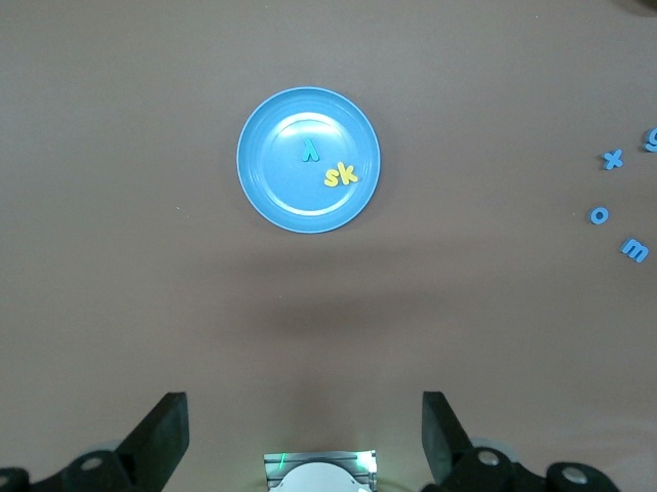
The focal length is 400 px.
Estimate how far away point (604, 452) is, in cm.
67.3
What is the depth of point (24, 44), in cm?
53.2
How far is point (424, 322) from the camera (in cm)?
62.0
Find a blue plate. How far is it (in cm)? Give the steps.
Position in the image: (309, 156)
Opposite edges: (308, 87), (308, 233)
Apparent size = 233 - 87 = 146 px
Physical size ≈ 19.7 cm
Depth = focal length · physical size / apparent size = 400 · 19.7 / 146 = 54.0 cm
